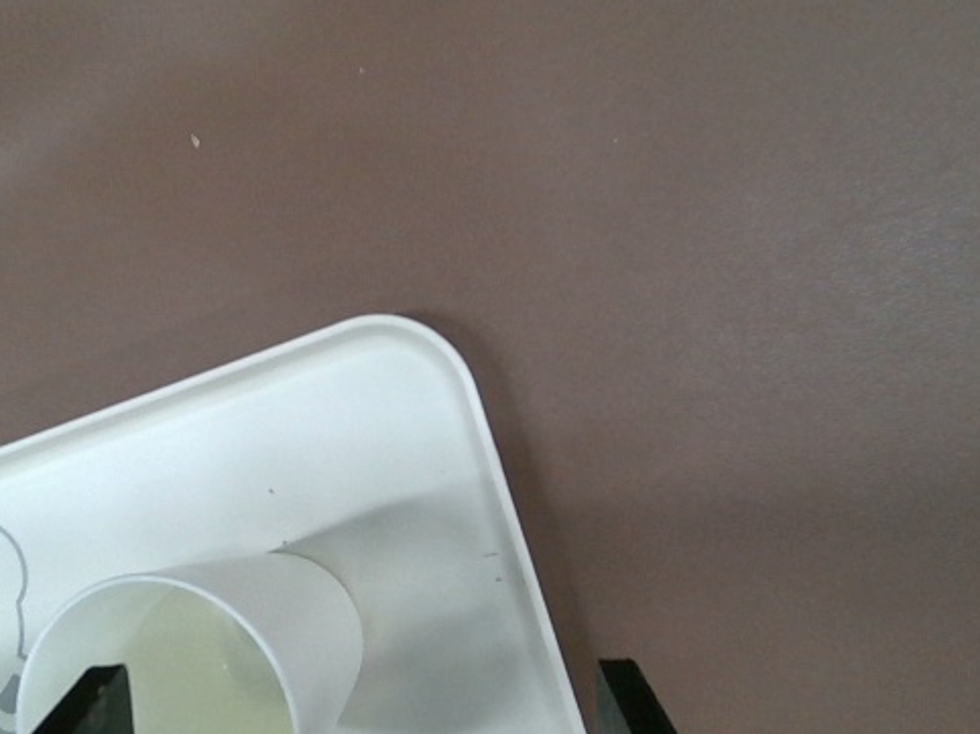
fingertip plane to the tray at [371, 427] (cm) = 10
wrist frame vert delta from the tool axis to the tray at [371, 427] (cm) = up 4
